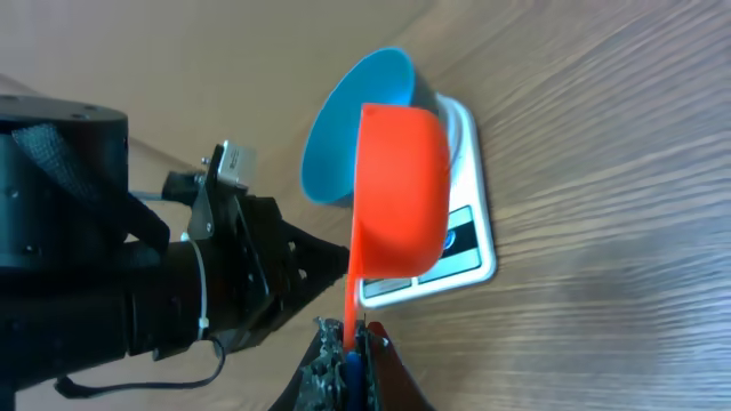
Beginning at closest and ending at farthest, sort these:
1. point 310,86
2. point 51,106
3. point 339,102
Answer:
point 51,106, point 339,102, point 310,86

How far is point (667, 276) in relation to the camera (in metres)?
0.213

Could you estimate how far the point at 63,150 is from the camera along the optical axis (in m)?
0.132

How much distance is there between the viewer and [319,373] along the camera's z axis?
6.5 centimetres

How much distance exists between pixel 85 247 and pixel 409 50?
0.495 m

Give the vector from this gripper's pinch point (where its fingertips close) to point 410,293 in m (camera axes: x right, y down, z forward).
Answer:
(0.044, 0.047, 0.243)

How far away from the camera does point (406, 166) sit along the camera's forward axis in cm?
9.5

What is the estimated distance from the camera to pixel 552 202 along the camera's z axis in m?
0.284

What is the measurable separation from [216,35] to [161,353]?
0.594 m

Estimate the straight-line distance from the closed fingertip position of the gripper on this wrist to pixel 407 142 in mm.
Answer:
53

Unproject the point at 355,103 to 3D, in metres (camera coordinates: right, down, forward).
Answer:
(-0.008, -0.115, 0.425)

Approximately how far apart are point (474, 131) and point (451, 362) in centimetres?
20.8

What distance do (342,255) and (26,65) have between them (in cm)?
83.7

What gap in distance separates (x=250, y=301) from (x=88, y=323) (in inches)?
2.83

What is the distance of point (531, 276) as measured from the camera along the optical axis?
10.79 inches

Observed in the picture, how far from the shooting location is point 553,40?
1.131 ft

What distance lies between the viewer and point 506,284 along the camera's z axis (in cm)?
28.7

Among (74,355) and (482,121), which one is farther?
(482,121)

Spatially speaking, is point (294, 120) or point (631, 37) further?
point (294, 120)

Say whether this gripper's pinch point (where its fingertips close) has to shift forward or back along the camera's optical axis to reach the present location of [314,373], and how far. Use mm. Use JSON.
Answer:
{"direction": "back", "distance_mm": 29}

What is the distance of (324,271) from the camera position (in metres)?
0.257

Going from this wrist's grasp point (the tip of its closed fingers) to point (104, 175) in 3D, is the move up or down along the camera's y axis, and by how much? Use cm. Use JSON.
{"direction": "up", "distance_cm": 4.6}

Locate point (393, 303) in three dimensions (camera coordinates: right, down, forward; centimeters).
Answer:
(3.0, 9.6, 35.8)

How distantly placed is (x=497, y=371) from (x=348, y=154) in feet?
0.899

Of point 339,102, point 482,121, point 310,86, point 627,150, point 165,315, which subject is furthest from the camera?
point 310,86

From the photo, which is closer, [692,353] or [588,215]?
[692,353]

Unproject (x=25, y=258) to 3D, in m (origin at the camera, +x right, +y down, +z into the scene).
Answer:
(-0.128, 0.021, 0.140)
